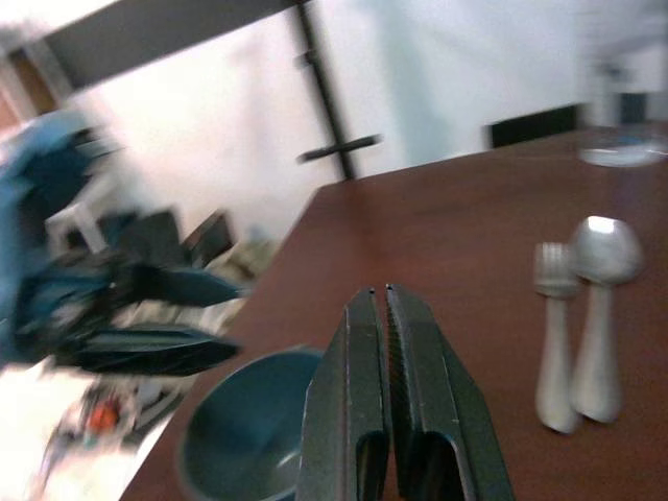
Tell me how far it is between the spot at (480, 443) and the spot at (618, 220).
[a] 37 cm [b] 25 cm [c] 17 cm [d] 11 cm

[a] 37 cm

which is nearer, the spot at (91, 307) or the spot at (618, 220)
[a] the spot at (91, 307) [b] the spot at (618, 220)

[a] the spot at (91, 307)

For my depth test, please say which of the spot at (462, 421) and the spot at (603, 45) is the farther object.
[a] the spot at (462, 421) [b] the spot at (603, 45)

[b] the spot at (603, 45)

